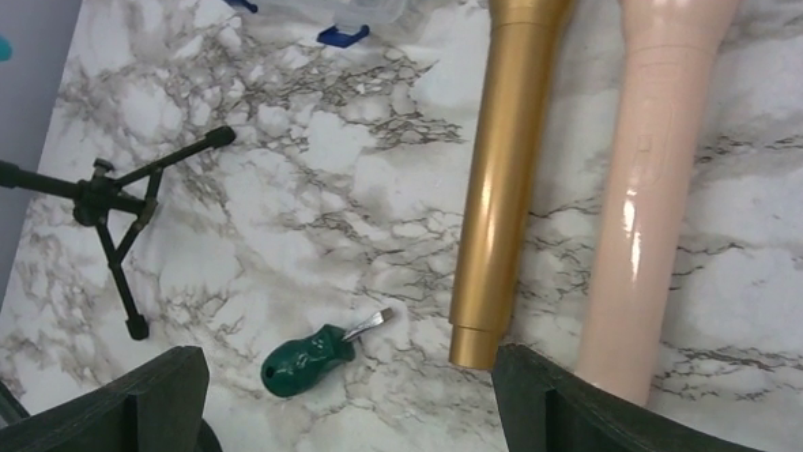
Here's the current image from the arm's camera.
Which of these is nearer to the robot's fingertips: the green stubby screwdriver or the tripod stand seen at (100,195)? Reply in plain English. When the green stubby screwdriver and the tripod stand are compared by distance to the fingertips, the closer is the green stubby screwdriver.
